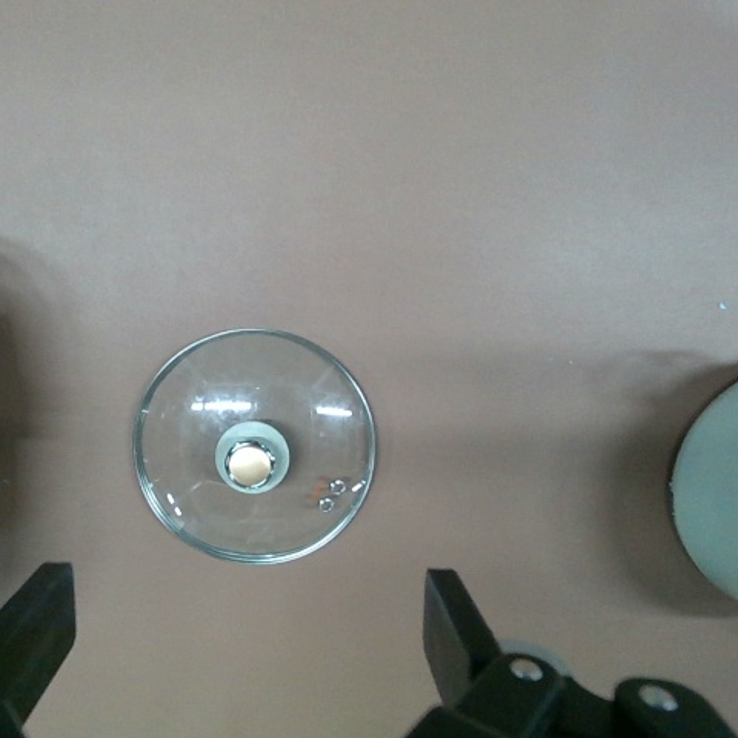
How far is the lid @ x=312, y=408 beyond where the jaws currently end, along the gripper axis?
42.8 cm.

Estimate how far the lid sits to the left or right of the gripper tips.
Right 3.4 cm.

